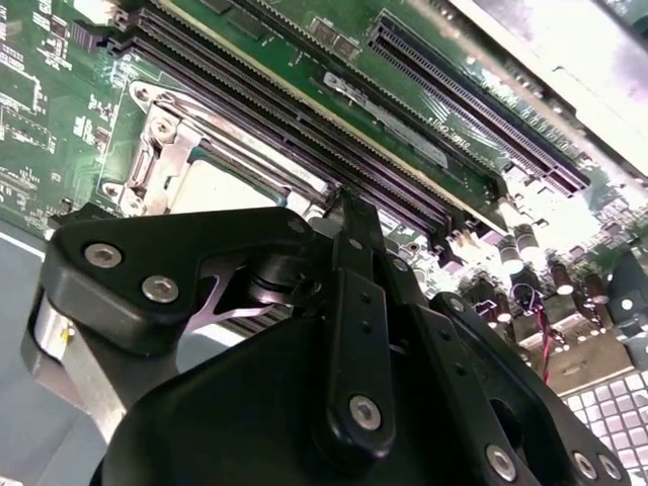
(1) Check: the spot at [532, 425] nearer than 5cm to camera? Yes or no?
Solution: no
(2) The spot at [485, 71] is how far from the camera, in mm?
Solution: That's 126mm.
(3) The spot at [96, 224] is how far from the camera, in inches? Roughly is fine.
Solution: Depth: 3in.
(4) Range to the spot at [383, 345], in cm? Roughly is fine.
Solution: It's 8cm away.
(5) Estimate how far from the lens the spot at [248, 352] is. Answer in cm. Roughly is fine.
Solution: Looks like 7cm.
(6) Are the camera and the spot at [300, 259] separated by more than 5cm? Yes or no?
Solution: yes
